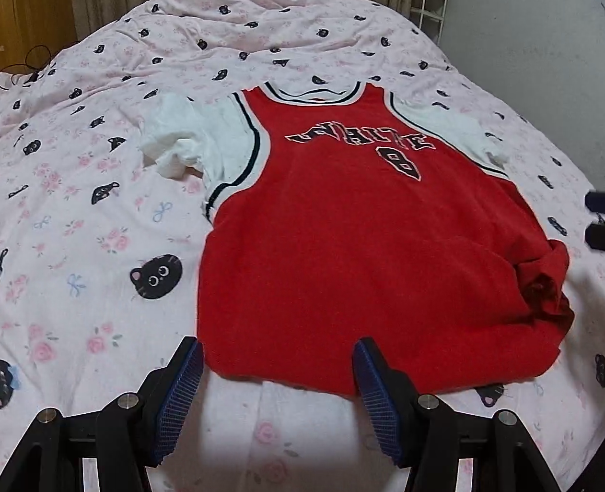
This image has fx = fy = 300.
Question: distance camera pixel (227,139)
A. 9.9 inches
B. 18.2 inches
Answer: A

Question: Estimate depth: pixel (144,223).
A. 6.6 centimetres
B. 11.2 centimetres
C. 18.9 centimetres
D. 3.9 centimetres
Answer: C

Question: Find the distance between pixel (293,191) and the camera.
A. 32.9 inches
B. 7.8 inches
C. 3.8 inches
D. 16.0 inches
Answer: B

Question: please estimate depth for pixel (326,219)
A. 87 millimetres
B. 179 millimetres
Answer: B

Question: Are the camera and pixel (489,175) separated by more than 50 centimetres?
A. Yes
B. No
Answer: B

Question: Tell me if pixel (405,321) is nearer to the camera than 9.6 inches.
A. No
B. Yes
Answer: B

